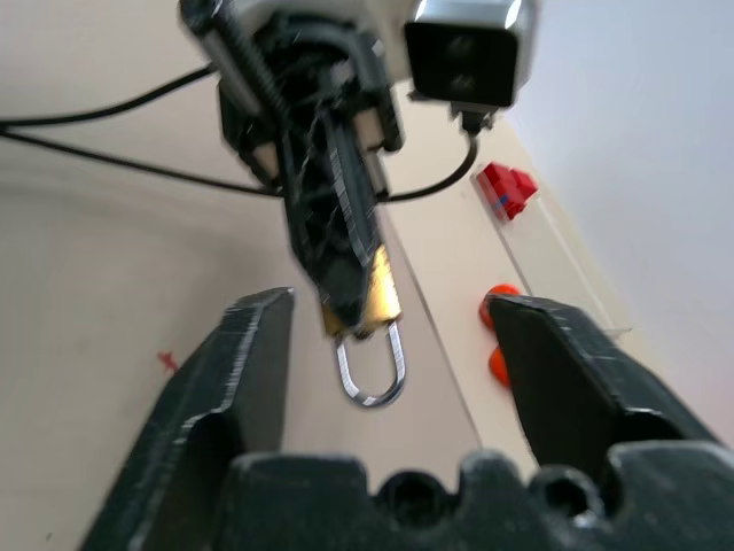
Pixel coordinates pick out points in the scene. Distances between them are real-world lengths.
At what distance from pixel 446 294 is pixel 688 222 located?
37.0 centimetres

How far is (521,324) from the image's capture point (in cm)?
8.8

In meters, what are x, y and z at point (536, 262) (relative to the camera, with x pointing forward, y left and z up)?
(0.537, -0.207, 0.013)

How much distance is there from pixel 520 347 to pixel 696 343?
0.585 meters

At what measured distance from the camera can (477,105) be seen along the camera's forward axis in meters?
0.173

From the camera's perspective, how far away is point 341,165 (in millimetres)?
133

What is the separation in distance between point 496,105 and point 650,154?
1.798 ft

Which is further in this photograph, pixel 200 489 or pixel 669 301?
pixel 669 301

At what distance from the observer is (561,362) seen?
72 mm

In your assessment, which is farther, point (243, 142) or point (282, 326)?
point (243, 142)

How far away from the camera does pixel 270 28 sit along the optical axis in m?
0.148

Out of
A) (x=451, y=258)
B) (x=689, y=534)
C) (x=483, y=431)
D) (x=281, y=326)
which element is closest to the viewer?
(x=689, y=534)

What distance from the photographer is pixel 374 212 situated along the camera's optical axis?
135mm

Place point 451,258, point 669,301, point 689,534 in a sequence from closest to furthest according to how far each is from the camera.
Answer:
point 689,534 < point 451,258 < point 669,301

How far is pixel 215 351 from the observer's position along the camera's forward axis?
0.069 m

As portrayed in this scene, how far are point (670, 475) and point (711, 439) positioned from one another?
1.4 centimetres

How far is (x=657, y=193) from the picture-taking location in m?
0.584

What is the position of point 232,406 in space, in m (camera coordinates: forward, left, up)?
(0.063, 0.018, -0.019)

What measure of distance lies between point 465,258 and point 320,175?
346 millimetres

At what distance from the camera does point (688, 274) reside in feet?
1.805

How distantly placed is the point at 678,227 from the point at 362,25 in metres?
0.568

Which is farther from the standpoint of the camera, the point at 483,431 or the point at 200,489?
the point at 483,431

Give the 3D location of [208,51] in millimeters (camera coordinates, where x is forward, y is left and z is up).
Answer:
(122, 42, 60)
